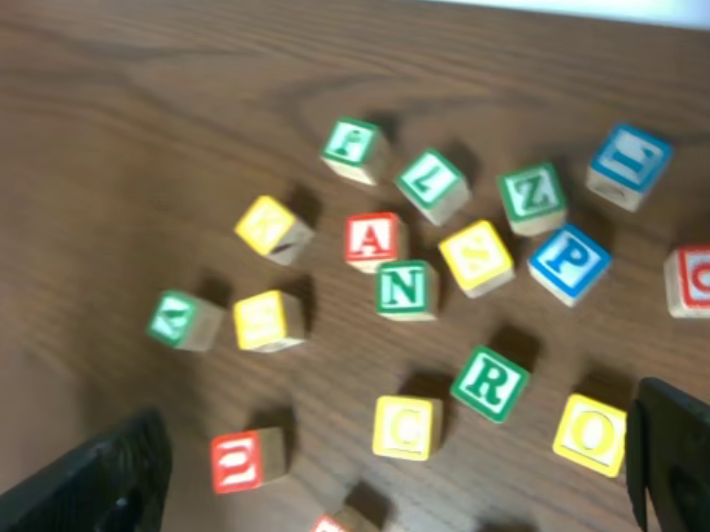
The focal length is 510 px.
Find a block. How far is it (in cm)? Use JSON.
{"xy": [633, 155], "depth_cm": 26.1}
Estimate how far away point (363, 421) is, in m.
0.302
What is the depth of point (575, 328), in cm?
27.8
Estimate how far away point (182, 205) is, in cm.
38.7
